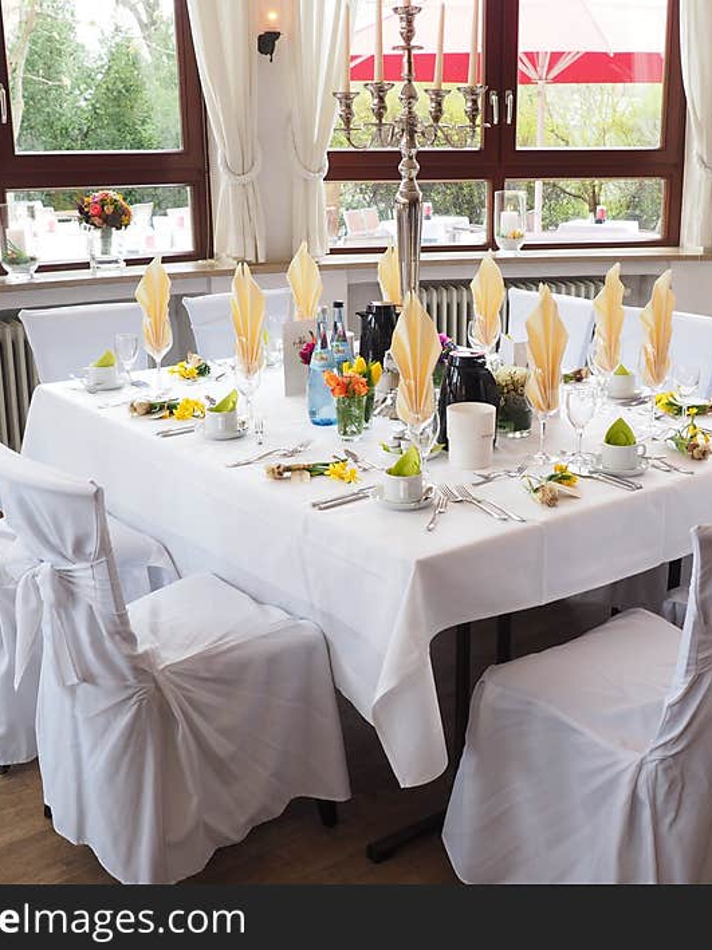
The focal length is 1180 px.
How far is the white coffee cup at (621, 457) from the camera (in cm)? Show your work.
Opposite edges: (598, 459), (645, 459)
Actual size ≈ 9.9 cm
Apparent size = 645 - 598 = 47 px
Depth = focal length × actual size / apparent size = 1180 × 9.9 / 47 = 248.6 cm
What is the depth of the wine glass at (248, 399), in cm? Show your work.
Opposite edges: (255, 361), (256, 444)
Actual size ≈ 21.3 cm
Apparent size = √((256 - 255)² + (444 - 361)²) = 83 px
Depth = focal length × actual size / apparent size = 1180 × 21.3 / 83 = 302.8 cm
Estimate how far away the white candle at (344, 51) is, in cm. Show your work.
Opposite edges: (349, 0), (342, 92)
Actual size ≈ 26.1 cm
Apparent size = √((349 - 342)² + (92 - 0)²) = 92 px
Depth = focal length × actual size / apparent size = 1180 × 26.1 / 92 = 334.8 cm
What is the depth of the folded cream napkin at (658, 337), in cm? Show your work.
Opposite edges: (664, 271), (655, 390)
Actual size ≈ 29.8 cm
Apparent size = √((664 - 655)² + (390 - 271)²) = 119 px
Depth = focal length × actual size / apparent size = 1180 × 29.8 / 119 = 295.5 cm
